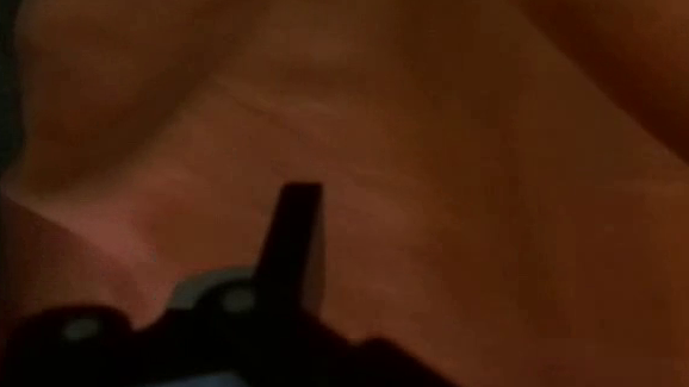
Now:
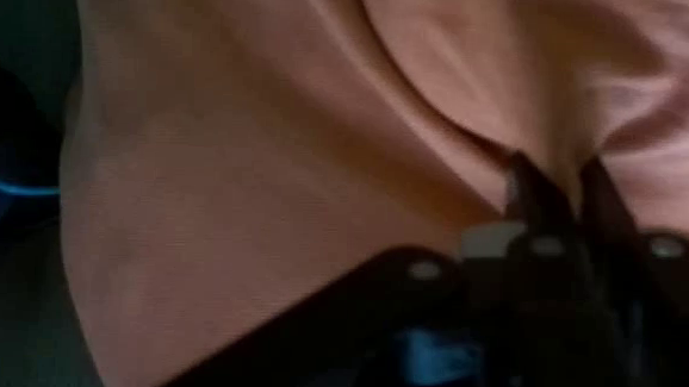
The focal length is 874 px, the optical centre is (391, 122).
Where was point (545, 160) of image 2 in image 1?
moved
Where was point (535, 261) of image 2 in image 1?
on the gripper
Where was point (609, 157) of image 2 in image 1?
moved
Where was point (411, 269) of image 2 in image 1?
on the gripper
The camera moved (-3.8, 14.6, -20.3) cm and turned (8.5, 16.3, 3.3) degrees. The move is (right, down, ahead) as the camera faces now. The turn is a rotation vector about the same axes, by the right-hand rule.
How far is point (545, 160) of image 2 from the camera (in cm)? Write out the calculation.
In image 1: it moved, so can't triangulate
Depth ≈ 15.9 cm
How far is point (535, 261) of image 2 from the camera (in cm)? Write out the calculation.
In image 1: it moves with the camera, so can't triangulate
Depth ≈ 12.5 cm
